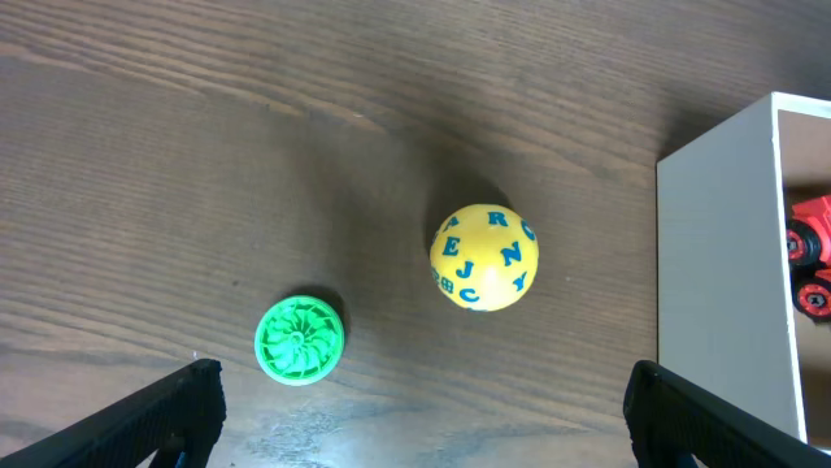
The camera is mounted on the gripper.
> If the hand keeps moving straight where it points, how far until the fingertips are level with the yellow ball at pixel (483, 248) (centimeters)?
13.5 cm.
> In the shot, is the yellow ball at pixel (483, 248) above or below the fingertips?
Above.
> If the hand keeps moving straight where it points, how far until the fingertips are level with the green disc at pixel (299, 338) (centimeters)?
12.5 cm.
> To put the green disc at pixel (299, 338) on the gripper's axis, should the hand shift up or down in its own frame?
Down.
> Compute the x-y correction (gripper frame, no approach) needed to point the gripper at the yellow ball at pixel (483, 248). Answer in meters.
0.037 m right / 0.037 m down.
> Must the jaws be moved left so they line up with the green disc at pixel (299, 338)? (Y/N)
Y.
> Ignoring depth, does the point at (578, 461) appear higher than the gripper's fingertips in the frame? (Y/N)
N.
